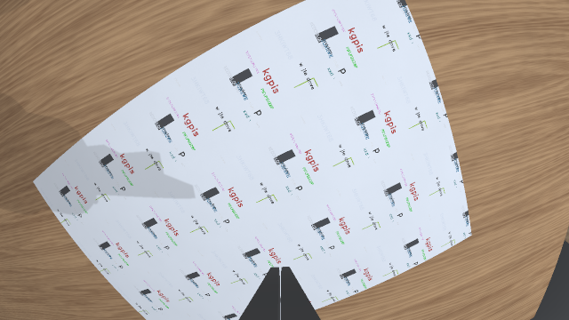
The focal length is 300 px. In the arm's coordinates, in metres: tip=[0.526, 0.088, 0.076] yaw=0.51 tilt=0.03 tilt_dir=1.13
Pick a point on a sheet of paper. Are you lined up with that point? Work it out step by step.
Sheet of paper: pixel (270, 167)
Going straight down, the gripper lands at: (278, 207)
Offset right in the picture: about -0.003 m
Offset up in the picture: about 0.028 m
Picture right, in the arm's axes = (cos(yaw), sin(yaw)) = (cos(0.51), sin(0.51)) = (0.873, 0.488)
Picture up, in the arm's axes = (-sin(yaw), cos(yaw)) = (-0.488, 0.873)
Move = offset right * picture right + offset up * picture up = -0.003 * (0.873, 0.488) + 0.028 * (-0.488, 0.873) = (-0.016, 0.023) m
Goal = tip + move = (0.526, 0.088) + (-0.016, 0.023) = (0.510, 0.111) m
Length of the move = sqrt((-0.016)^2 + 0.023^2) = 0.028 m
Lined up (within 0.02 m)? 0.028 >= 0.02, so no
